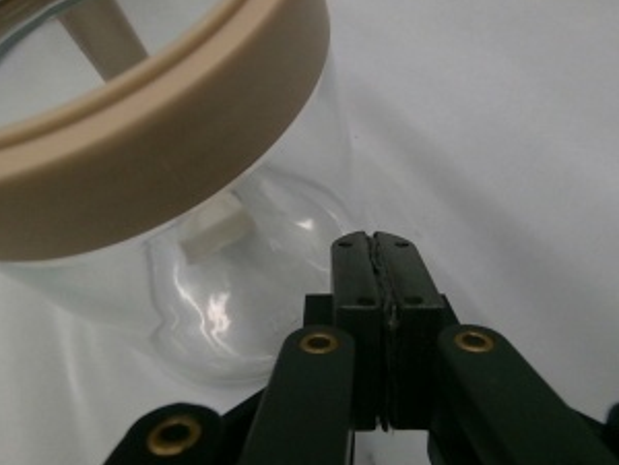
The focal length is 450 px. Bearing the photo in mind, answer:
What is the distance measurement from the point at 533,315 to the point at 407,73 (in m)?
0.11

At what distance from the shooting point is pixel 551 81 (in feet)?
0.53

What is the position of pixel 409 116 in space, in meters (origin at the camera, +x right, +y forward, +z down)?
(0.037, 0.166, -0.043)

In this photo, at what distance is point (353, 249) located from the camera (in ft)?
0.33

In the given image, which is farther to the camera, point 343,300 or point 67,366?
point 67,366

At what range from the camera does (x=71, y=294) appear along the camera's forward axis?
151 millimetres

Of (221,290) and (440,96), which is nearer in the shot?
(221,290)

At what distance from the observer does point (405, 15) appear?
7.76 inches

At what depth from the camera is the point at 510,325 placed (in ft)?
0.39

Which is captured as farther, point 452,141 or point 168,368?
point 452,141

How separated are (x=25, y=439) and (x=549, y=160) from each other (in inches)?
7.23

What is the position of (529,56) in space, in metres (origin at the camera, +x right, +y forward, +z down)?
(0.085, 0.170, -0.068)

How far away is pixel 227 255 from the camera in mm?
143

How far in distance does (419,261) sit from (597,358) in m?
0.06

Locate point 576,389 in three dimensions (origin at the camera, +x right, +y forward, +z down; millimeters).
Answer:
(67, 109, 39)

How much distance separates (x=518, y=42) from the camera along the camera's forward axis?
0.17 m

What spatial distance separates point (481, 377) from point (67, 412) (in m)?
0.13

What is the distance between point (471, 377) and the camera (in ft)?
0.20

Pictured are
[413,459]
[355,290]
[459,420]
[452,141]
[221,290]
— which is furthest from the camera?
[452,141]

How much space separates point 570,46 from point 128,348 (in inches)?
7.49

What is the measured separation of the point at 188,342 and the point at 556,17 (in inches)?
7.31

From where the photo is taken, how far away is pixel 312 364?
0.211 feet

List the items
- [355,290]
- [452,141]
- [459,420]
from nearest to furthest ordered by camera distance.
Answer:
[459,420] → [355,290] → [452,141]
